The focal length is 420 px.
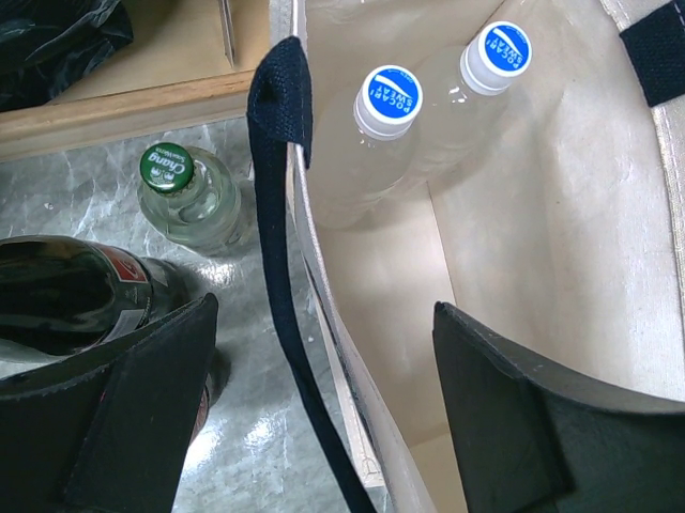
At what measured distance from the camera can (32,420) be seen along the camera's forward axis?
61 millimetres

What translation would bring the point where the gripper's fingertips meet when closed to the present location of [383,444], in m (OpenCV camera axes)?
(0.022, 0.052, 0.007)

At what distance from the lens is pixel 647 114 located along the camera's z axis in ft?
0.64

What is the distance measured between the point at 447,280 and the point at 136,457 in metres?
0.35

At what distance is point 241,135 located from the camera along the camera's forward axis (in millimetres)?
393

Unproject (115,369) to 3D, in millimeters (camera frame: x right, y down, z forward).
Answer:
(-46, 22, 84)

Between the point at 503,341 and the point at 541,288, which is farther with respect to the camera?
the point at 541,288

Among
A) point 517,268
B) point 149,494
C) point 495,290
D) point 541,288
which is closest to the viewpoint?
point 149,494

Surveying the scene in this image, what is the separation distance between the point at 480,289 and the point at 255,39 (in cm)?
31.4

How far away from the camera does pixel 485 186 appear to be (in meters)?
0.34

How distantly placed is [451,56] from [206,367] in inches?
8.27

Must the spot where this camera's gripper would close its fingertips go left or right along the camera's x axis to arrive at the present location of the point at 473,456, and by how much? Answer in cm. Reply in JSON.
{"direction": "right", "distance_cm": 3.9}

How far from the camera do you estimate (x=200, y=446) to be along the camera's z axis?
1.199 ft

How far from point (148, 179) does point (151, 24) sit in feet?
0.83

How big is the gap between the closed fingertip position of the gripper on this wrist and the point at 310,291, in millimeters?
243

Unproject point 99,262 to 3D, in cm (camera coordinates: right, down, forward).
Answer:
(-11.7, 0.2, 20.1)

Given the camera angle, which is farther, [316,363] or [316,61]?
[316,363]

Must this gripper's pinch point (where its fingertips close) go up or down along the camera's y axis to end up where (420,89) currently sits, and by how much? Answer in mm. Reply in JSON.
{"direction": "up", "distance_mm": 99}

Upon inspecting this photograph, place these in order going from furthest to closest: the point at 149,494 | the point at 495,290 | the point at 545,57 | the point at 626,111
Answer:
the point at 495,290, the point at 545,57, the point at 626,111, the point at 149,494

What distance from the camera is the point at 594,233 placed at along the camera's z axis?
0.751 feet

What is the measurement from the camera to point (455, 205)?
37.9cm

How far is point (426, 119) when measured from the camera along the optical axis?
0.26 m

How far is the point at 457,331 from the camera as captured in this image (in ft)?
0.39

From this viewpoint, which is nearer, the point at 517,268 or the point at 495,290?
the point at 517,268

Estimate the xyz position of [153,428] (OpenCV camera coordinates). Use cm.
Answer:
(-4.5, 4.1, 10.0)

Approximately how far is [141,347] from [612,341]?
23.1 cm

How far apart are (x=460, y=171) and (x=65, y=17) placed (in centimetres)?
29.7
